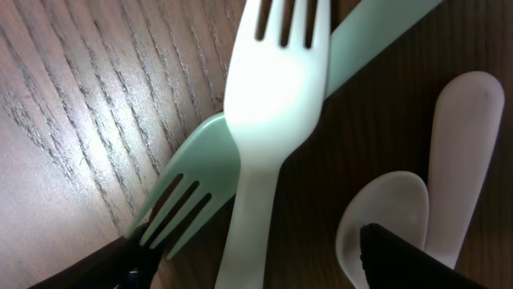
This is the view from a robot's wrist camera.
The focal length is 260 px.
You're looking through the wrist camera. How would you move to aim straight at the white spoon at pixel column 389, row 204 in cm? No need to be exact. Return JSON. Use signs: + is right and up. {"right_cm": 5, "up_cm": 1}
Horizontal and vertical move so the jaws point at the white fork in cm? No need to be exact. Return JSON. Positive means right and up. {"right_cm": 1, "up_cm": 6}
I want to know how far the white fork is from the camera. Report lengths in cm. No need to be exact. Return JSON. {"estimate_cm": 7}
